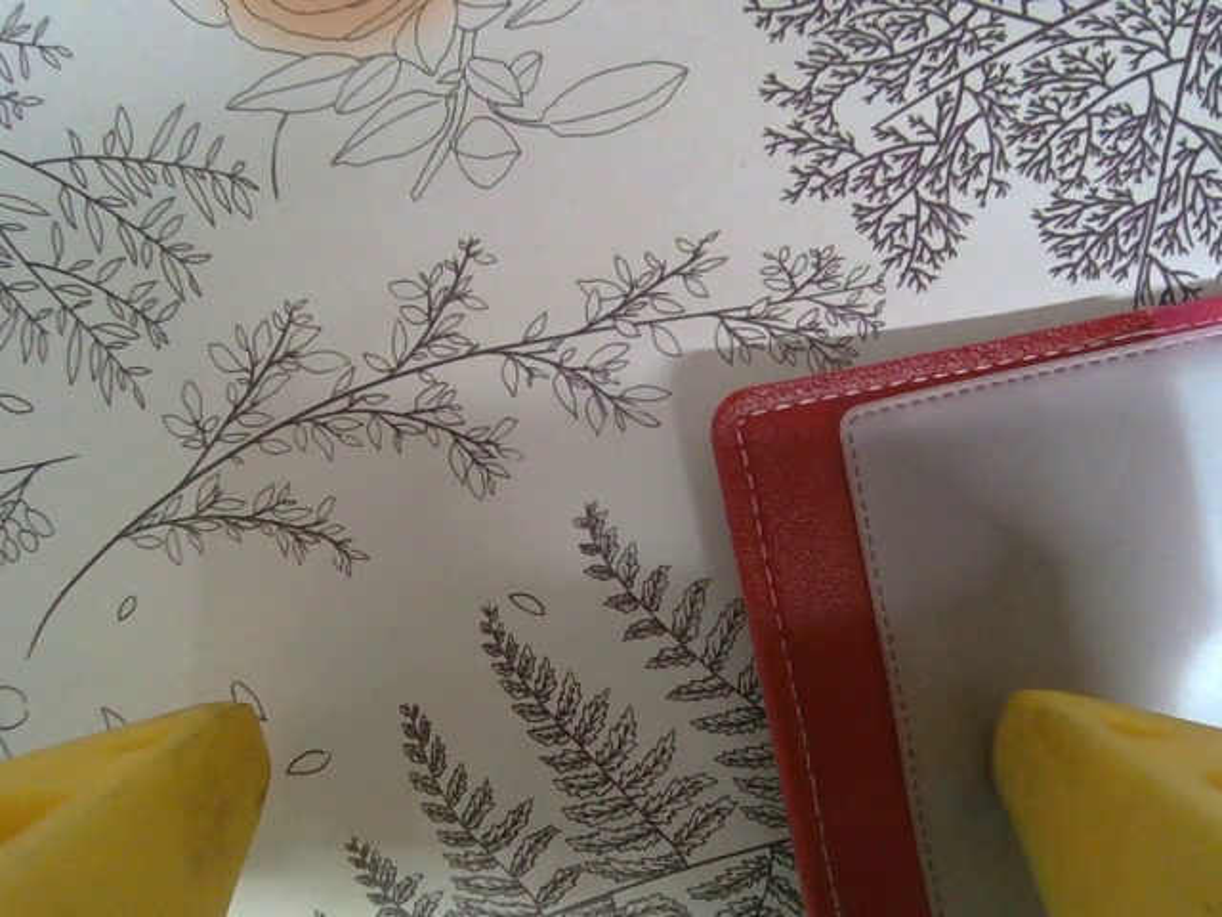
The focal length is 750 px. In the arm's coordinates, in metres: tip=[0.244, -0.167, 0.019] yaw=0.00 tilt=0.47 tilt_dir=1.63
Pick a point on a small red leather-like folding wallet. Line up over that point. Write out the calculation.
Small red leather-like folding wallet: pixel (974, 524)
Going straight down, the gripper lands at: (633, 711)
Offset right in the picture ≈ 0.044 m
Offset up in the picture ≈ 0.026 m
Picture right, in the arm's axes = (cos(yaw), sin(yaw)) = (cos(0.00), sin(0.00)) = (1.000, 0.000)
Picture up, in the arm's axes = (-sin(yaw), cos(yaw)) = (0.000, 1.000)
Move = offset right × picture right + offset up × picture up = 0.044 × (1.000, 0.000) + 0.026 × (0.000, 1.000) = (0.044, 0.026) m
Goal = tip + move = (0.244, -0.167) + (0.044, 0.026) = (0.288, -0.141) m
Length of the move = √(0.044² + 0.026²) = 0.051 m
Already lined up (within 0.02 m)? 0.051 ≥ 0.02, so no
